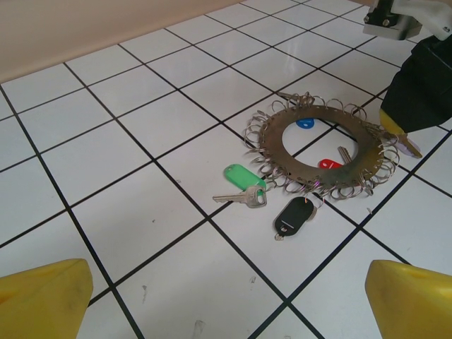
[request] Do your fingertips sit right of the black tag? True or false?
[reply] false
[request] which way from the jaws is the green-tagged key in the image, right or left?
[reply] right
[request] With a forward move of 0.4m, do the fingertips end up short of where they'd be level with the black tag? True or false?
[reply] false
